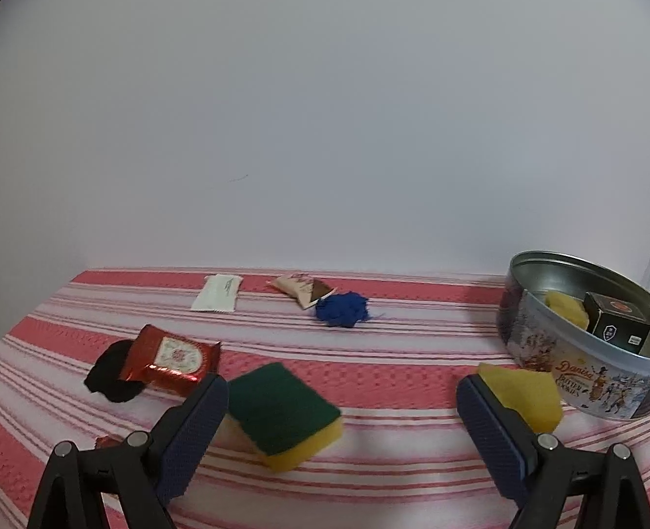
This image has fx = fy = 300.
As far as I can tell, pixel (331, 264) is 43.1 centimetres from the camera.
Along the camera's viewing axis, pixel (485, 68) is 30.2 centimetres out.
In this image, the depth of pixel (126, 120) is roughly 35.7 centimetres.
Comparing pixel (180, 122) and pixel (518, 377), the more distant object is pixel (180, 122).
The range from the camera to pixel (467, 317) is 31.2 centimetres.
From pixel (180, 122) to pixel (172, 453) it is 42.6 centimetres.
Pixel (172, 453) sits 6.1 centimetres from the camera.
